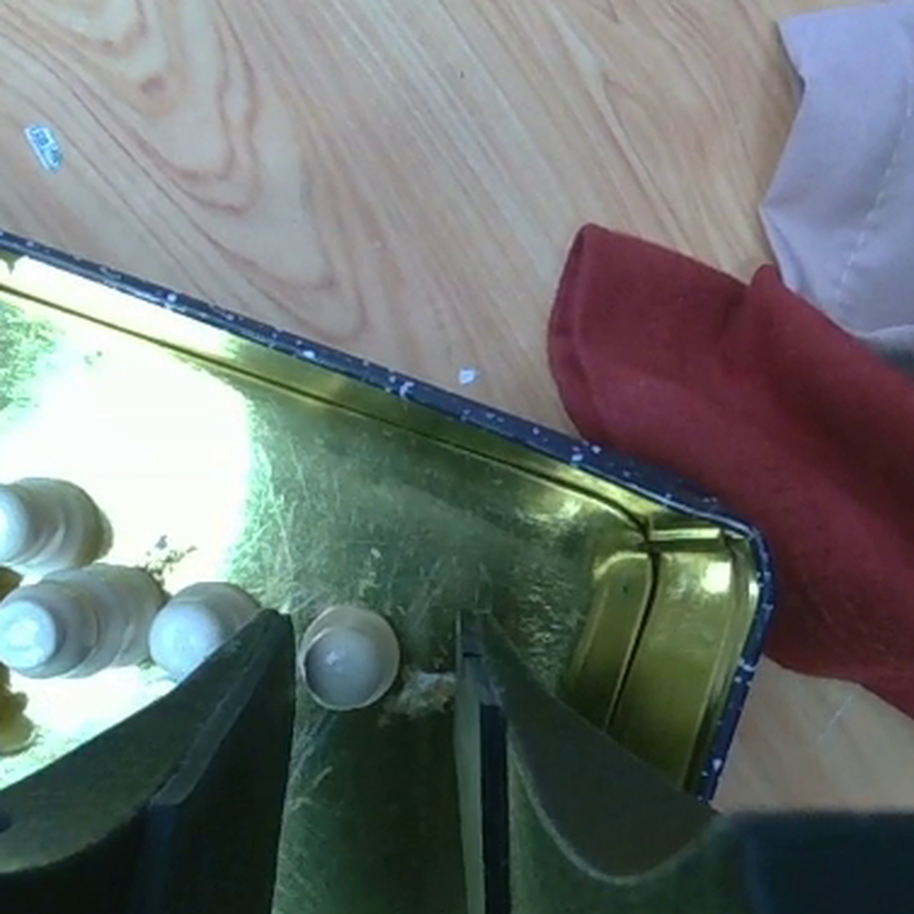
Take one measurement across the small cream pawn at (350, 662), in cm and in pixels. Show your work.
Real span ≈ 1.7 cm
Edges: (350, 604), (350, 709)
Span in pixels = 709 − 604 = 105 px
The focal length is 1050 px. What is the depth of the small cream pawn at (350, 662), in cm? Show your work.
Distance = focal length × real span ÷ span in pixels = 1050 × 1.7 ÷ 105 = 17.0 cm
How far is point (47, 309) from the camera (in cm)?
17.2
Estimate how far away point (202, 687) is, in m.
0.109
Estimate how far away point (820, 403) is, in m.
0.151
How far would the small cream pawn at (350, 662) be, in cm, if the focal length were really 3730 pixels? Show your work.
Distance = focal length × real span ÷ span in pixels = 3730 × 1.7 ÷ 105 = 60.4 cm
